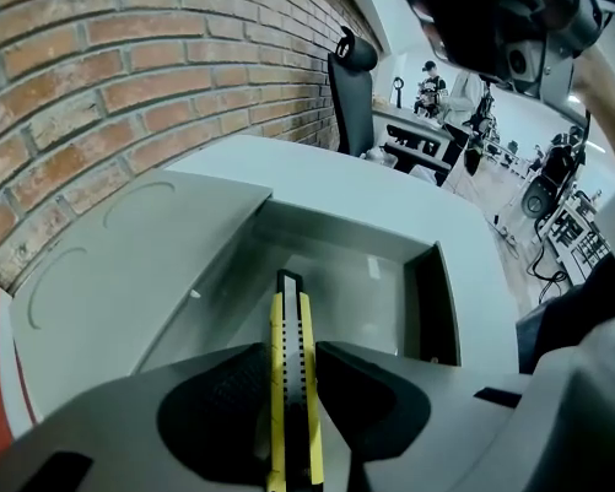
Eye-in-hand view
By my estimate, the spot at x=252, y=161 is 31.1 centimeters from the camera.
From the viewpoint of this photo, the spot at x=217, y=274 is 11.3 centimeters away.
The spot at x=133, y=249 appears at a camera distance of 9.7 centimeters.
The z-distance from the camera to the spot at x=336, y=183 is 27.4 centimeters.
Comparing how far the spot at x=356, y=189 and the spot at x=316, y=399 are from the camera, the nearer is the spot at x=316, y=399.
The distance separating the spot at x=133, y=249 and the spot at x=217, y=274 is roughly 6.6 centimeters.
The spot at x=300, y=369 appears at a camera distance of 9.2 centimeters.
